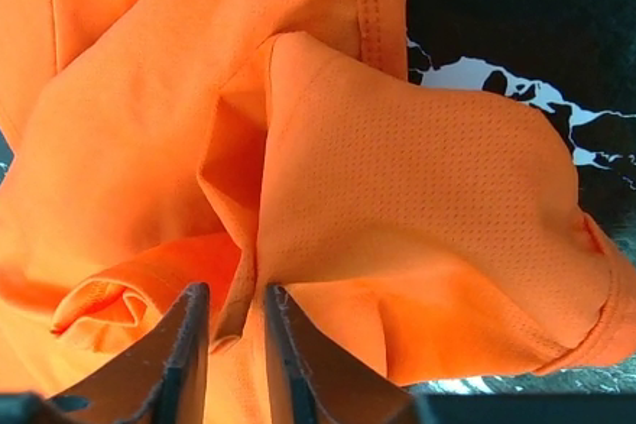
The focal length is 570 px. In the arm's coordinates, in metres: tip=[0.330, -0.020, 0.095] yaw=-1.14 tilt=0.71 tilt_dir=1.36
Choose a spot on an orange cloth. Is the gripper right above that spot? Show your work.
Orange cloth: pixel (179, 41)
Spot straight below the gripper: (249, 286)
Offset right in the picture ≈ -0.063 m
Offset up in the picture ≈ 0.053 m
Picture right, in the arm's axes = (cos(yaw), sin(yaw)) = (cos(-1.14), sin(-1.14)) = (0.418, -0.909)
Picture up, in the arm's axes = (-sin(yaw), cos(yaw)) = (0.909, 0.418)
Move = offset right × picture right + offset up × picture up = -0.063 × (0.418, -0.909) + 0.053 × (0.909, 0.418) = (0.022, 0.079) m
Goal = tip + move = (0.330, -0.020) + (0.022, 0.079) = (0.352, 0.059) m
Length of the move = √(0.022² + 0.079²) = 0.082 m
Lined up (within 0.02 m)? 0.082 ≥ 0.02, so no
